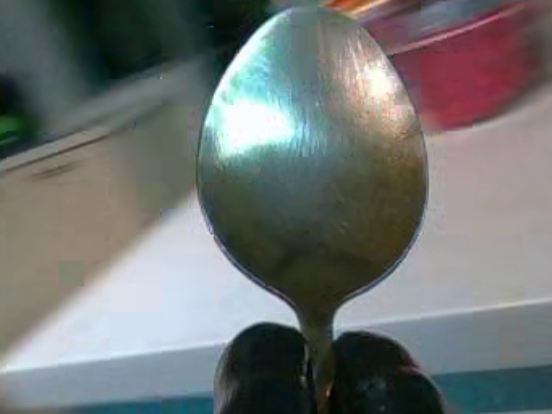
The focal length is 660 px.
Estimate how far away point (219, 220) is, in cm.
11.0
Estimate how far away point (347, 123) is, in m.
0.11
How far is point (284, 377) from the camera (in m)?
0.08
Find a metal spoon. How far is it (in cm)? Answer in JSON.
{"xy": [313, 165], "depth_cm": 10.9}
